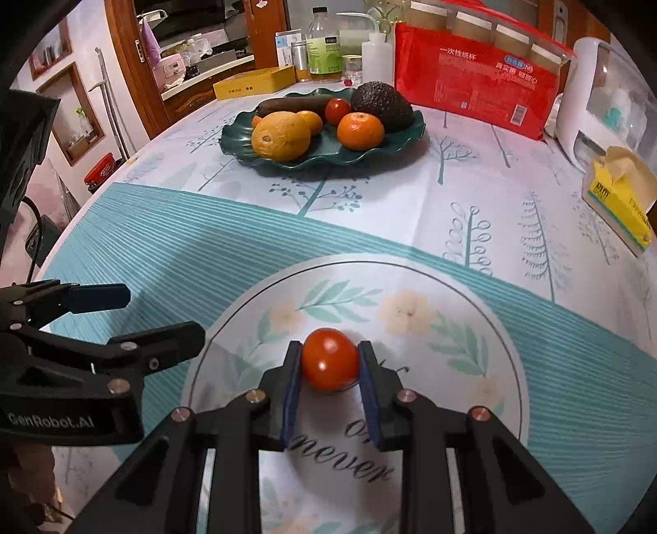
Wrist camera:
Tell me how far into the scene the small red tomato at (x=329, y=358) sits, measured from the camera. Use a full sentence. Seen from the camera, the small red tomato at (x=329, y=358) lies at a depth of 11 centimetres.
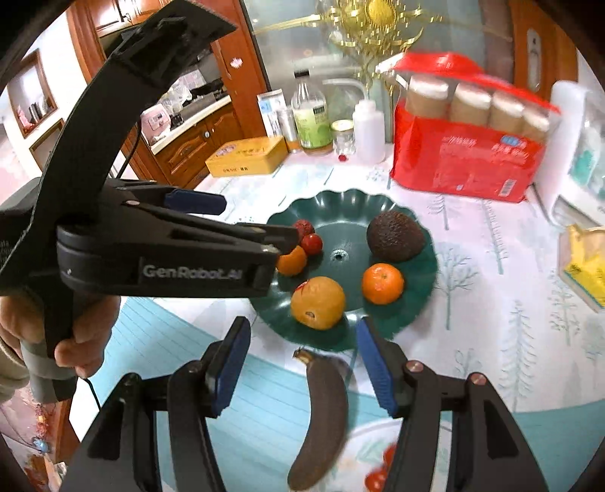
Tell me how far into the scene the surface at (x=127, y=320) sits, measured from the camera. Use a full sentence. Seen from the camera, the surface at (x=127, y=320) lies at a depth of 32 centimetres.
